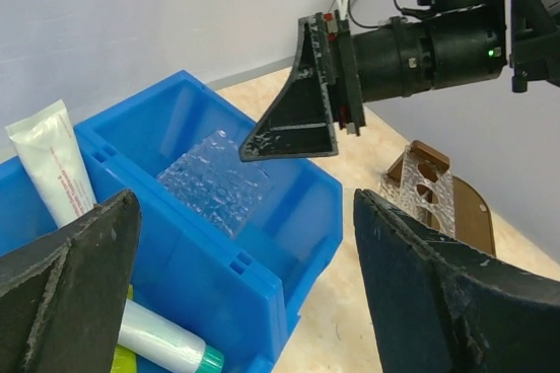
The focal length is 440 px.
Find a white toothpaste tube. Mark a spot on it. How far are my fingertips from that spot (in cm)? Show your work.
Where the fingertips would meet: at (245, 199), depth ≈ 14.9 cm
White toothpaste tube: at (43, 138), depth ≈ 31.3 cm
Ahead = object depth - fingertip depth = 31.3 - 14.9 = 16.4 cm
Right of the fingertips ≈ -14.5 cm
Down from the fingertips ≈ -2.3 cm
Distance = sqrt(ahead^2 + right^2 + down^2) = sqrt(16.4^2 + (-14.5)^2 + (-2.3)^2) = 22.0 cm
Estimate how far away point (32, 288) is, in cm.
7.6
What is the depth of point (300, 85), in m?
0.319
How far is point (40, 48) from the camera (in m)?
0.429
